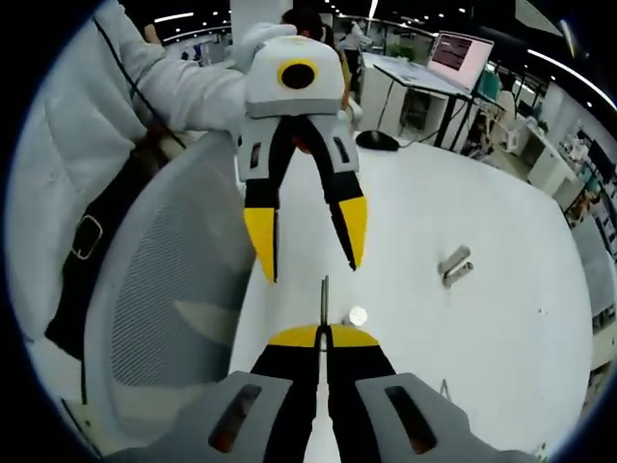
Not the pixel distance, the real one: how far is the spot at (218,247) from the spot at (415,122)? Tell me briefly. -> About 257.4 cm apart.
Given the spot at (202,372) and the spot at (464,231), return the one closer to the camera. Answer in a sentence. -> The spot at (202,372) is the nearer one.
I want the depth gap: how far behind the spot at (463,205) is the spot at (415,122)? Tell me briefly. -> 163.7 cm more distance.
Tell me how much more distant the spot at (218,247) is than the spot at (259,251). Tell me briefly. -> 14.9 cm more distance.
